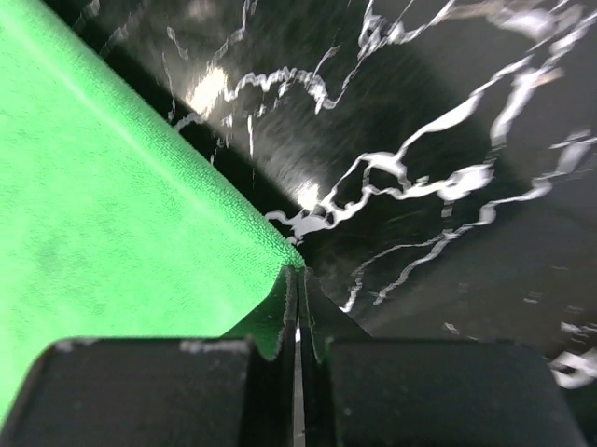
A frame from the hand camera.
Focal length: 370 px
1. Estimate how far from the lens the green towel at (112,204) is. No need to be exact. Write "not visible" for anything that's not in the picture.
Close to 171 millimeters.
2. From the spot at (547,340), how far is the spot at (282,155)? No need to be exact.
Looks like 152 millimeters.
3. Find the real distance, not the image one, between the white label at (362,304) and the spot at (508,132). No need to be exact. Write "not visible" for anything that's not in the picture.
not visible
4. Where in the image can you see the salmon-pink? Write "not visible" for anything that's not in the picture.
not visible
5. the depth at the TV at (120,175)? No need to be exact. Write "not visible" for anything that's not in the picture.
not visible
